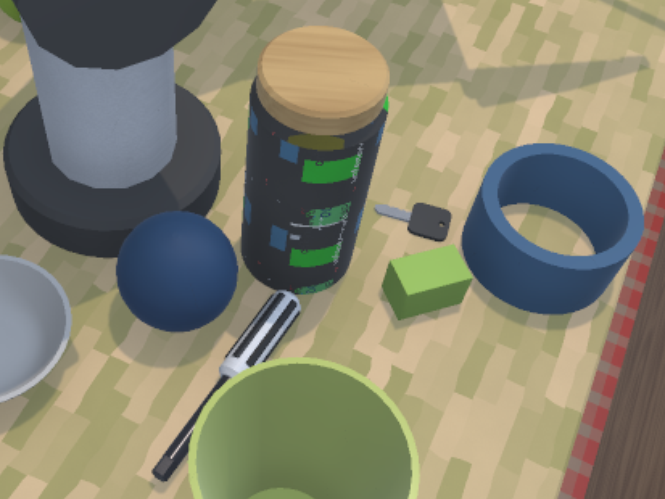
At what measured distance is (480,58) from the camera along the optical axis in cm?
64.3

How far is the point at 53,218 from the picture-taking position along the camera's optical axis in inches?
18.56

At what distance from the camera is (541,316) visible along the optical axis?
0.513 meters

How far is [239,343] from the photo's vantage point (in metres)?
0.458

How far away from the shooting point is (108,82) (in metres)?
0.420

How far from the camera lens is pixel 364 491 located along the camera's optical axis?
378 millimetres

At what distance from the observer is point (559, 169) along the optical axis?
0.536 m

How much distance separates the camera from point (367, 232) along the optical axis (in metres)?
0.534

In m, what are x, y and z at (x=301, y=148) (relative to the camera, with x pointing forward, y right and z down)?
(0.394, -0.014, -0.047)

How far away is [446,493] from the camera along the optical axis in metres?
0.440

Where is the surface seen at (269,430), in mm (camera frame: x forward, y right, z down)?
(381, -29, 82)
